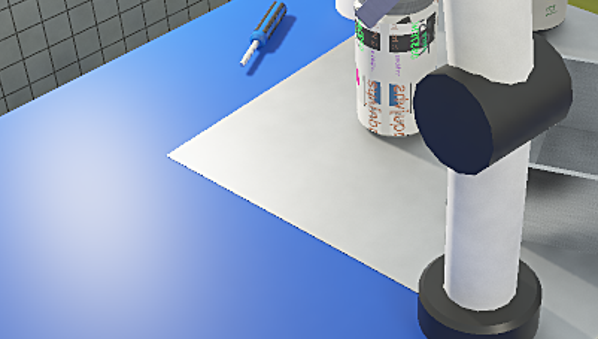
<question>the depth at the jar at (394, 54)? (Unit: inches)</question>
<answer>About 35.2 inches.</answer>
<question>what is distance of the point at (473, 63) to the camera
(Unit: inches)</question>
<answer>The camera is 24.2 inches from the point at (473, 63).</answer>
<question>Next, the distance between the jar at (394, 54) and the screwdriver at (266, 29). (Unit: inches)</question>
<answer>Around 8.9 inches.</answer>
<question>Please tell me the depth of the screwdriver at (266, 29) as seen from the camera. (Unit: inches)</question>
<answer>I'd estimate 42.7 inches.</answer>
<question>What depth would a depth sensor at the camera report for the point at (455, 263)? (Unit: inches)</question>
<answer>28.3 inches, roughly.</answer>
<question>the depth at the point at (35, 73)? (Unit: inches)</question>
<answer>Somewhere near 50.4 inches.</answer>
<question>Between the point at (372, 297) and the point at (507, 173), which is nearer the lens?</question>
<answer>the point at (507, 173)</answer>
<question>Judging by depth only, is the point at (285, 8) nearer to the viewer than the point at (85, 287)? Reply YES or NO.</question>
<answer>NO</answer>
